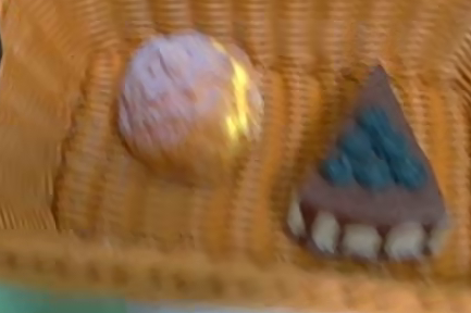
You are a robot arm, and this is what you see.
Is the horizontal gap from the slice at (372, 179) to the left edge bigger than half the image width? yes
Would a hand coming straight in from the right edge of the frame pass the bun at (186, 104)'s horizontal position before reaching the slice at (372, 179)'s? no
Reading the image from its top edge downward, does the bun at (186, 104) come after the slice at (372, 179)? no
If rows were numbered upward starting from the bottom edge, which of the slice at (372, 179) or the bun at (186, 104) would be in a higher-numbered row? the bun
